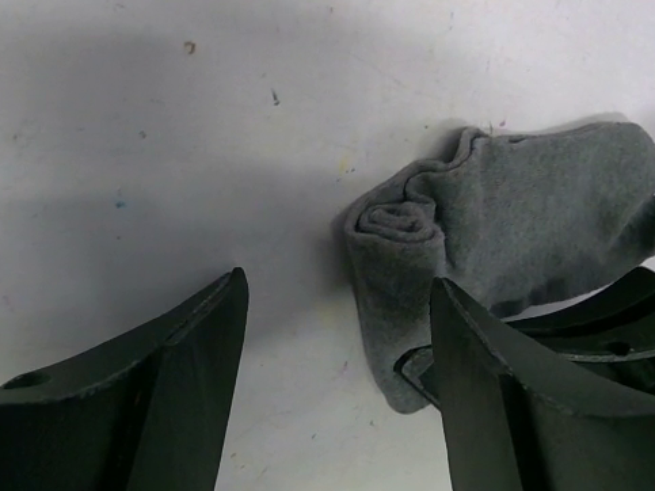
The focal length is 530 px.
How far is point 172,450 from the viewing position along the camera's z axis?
0.096 meters

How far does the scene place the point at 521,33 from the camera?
0.606 feet

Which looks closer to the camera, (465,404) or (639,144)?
(465,404)

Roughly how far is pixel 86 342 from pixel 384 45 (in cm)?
11.5

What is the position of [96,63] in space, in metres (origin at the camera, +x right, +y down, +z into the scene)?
(-0.049, -0.039, 0.114)

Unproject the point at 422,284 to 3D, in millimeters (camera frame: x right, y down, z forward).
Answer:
(31, 12, 172)

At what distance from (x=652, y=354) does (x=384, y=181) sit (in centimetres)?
11.6

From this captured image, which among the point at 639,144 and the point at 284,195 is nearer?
the point at 284,195

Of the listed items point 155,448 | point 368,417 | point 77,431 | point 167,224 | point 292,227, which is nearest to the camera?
point 77,431

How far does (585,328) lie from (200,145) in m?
0.165

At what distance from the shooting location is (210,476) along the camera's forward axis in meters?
0.122

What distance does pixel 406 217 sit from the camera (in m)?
0.170

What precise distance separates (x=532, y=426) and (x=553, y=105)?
0.182m

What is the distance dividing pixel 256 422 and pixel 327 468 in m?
0.049

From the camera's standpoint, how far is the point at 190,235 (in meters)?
0.142

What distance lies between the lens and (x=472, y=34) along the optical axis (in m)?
0.172

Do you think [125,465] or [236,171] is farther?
[236,171]

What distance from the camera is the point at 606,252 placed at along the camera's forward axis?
9.79 inches

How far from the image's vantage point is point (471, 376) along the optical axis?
98mm

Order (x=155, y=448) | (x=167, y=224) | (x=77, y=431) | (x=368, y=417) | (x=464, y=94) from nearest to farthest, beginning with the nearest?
(x=77, y=431) → (x=155, y=448) → (x=167, y=224) → (x=464, y=94) → (x=368, y=417)

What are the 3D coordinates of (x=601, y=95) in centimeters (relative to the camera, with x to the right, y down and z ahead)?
(12.4, -6.8, 23.0)

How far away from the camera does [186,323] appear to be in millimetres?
106

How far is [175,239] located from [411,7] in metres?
0.096
